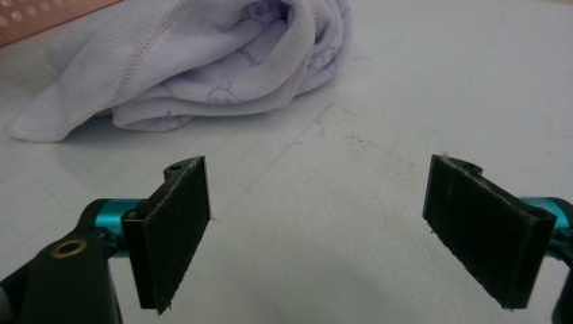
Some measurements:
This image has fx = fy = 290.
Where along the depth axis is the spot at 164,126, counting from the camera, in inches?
8.2 inches

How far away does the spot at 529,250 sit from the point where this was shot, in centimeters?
6.3 centimeters

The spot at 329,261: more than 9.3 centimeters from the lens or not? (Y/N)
Y

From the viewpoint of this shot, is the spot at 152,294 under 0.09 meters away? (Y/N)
Y

